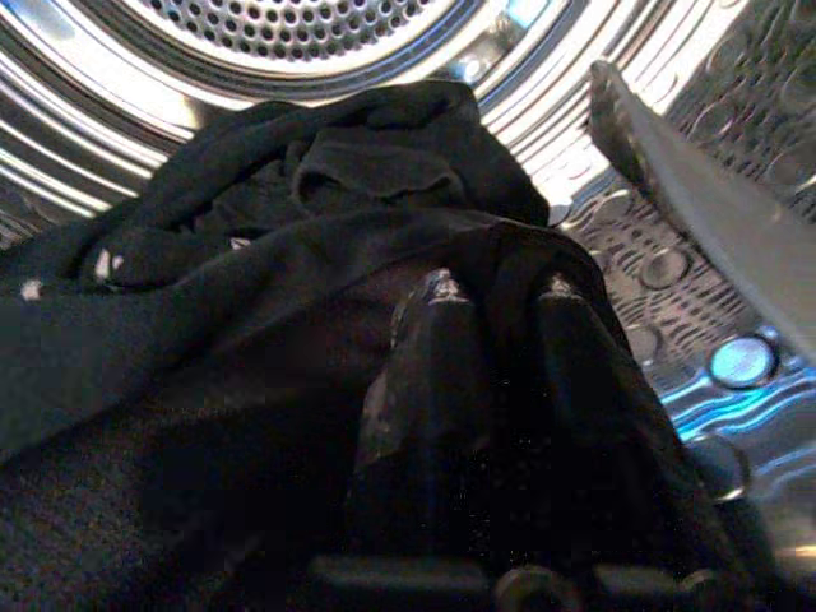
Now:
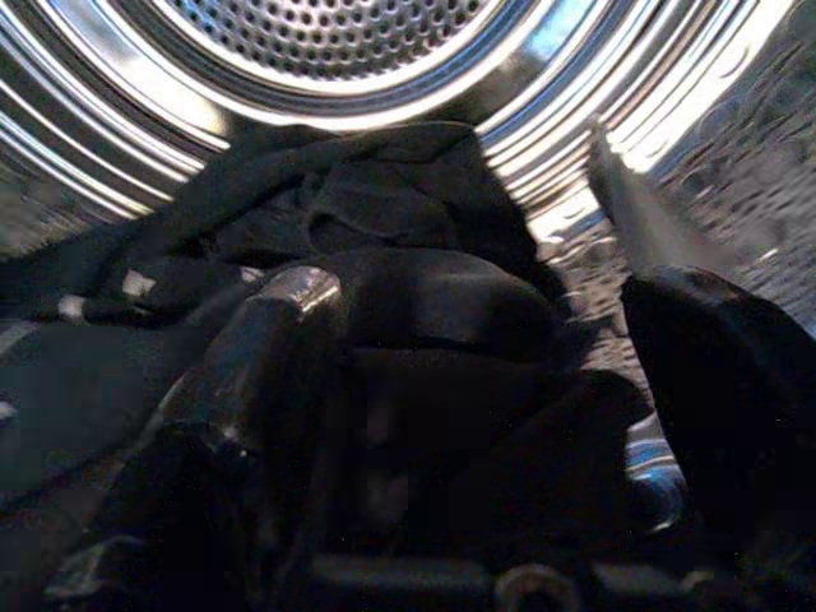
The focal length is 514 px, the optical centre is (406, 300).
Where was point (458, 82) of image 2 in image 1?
[442, 50]
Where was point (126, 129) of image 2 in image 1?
[94, 129]
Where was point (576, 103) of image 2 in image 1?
[572, 58]
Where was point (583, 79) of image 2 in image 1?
[574, 33]
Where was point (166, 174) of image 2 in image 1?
[135, 172]
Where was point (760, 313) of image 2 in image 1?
on the gripper
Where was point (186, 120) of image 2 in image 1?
[158, 115]
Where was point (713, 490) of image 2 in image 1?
on the gripper
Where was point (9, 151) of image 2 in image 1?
out of view
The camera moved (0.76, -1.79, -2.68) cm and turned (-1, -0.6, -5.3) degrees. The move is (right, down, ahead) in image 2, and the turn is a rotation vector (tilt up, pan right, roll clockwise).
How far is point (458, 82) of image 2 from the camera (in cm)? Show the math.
Same point in image 1: (442, 50)
Lens distortion: small
Without the rotation = (442, 50) rotated by (1, 0.6, 5.3) degrees = (471, 43)
Parallax in y = 43 - 82 = -39 px
Pixels from centre = 43 - 300 = -257 px
Depth = (focal length * move down - pixels from centre * move ahead) / parallax = (514 * (-1.79) - (-257) * (-2.68)) / (-39) = (-920.06 - 688.76) / (-39) = -1608.82 / (-39) = 41.3 cm
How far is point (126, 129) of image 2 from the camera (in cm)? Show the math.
Same point in image 1: (94, 129)
Lens distortion: small
Without the rotation = (94, 129) rotated by (1, 0.6, 5.3) degrees = (117, 92)
Parallax in y = 92 - 129 = -37 px
Pixels from centre = 92 - 300 = -208 px
Depth = (focal length * move down - pixels from centre * move ahead) / parallax = (514 * (-1.79) - (-208) * (-2.68)) / (-37) = (-920.06 - 557.44) / (-37) = -1477.5 / (-37) = 39.9 cm
